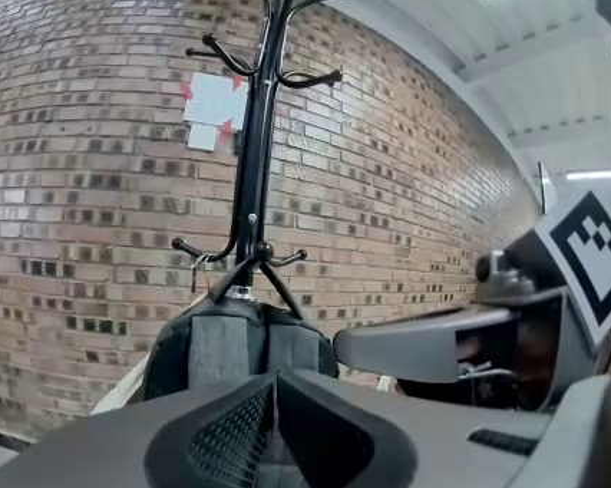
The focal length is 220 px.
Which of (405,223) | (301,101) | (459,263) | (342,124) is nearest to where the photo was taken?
(301,101)

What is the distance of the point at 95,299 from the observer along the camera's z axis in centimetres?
48.0

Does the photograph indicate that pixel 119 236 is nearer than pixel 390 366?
No

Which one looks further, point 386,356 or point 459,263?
point 459,263

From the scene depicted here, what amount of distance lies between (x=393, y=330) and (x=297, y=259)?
329mm

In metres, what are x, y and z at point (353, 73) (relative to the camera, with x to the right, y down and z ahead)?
(0.256, -0.843, 0.951)

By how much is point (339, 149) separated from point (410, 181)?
47.1 cm

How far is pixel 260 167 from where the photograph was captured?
0.339m

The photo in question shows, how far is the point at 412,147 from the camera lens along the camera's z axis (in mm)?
1127

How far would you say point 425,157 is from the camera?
46.55 inches

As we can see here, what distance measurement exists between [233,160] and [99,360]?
0.840 m

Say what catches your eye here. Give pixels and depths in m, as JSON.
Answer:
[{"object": "backpack", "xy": [235, 340], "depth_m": 0.218}, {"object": "rack", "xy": [260, 119], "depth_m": 0.340}]

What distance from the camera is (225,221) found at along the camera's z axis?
2.250 feet

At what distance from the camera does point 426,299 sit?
1.200 meters

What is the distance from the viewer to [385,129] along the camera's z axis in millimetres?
1029

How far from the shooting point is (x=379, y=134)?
1008 millimetres

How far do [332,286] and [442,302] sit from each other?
91.3cm

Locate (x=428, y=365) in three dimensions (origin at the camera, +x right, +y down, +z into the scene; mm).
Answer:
(59, 55, 87)
